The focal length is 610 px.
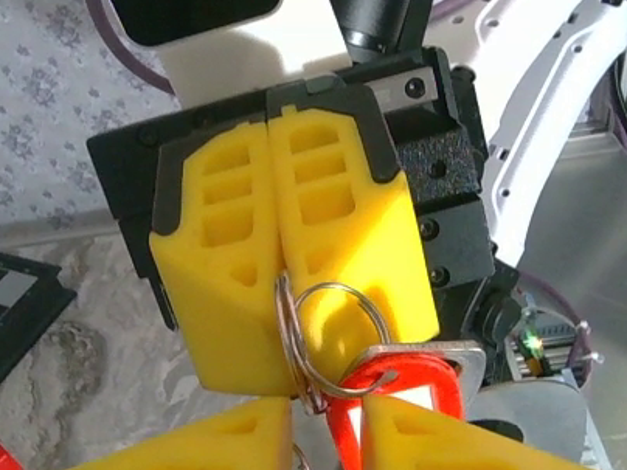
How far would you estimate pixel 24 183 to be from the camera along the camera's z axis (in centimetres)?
78.4

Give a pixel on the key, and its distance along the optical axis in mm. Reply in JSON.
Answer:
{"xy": [432, 360], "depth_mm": 106}

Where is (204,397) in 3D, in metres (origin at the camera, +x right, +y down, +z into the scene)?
(-0.096, 0.143, 0.544)

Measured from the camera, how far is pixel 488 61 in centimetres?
30.7

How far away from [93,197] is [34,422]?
0.33 m

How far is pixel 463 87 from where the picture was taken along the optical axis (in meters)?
0.18

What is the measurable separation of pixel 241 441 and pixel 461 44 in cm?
27.4

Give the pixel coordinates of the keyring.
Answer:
(292, 334)

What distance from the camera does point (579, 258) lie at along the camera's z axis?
589mm

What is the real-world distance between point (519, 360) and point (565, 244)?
0.15 meters

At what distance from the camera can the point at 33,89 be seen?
0.69 metres

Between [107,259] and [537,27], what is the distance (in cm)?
53.3

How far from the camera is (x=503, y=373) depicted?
0.50 metres

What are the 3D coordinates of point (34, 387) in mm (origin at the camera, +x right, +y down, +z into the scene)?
(-263, 143, 581)

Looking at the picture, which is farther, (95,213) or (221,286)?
(95,213)

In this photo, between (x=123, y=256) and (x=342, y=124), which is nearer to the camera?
(x=342, y=124)

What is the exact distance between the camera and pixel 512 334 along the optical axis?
54.0cm

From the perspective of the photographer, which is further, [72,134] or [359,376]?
[72,134]

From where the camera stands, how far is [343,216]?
11.5 centimetres
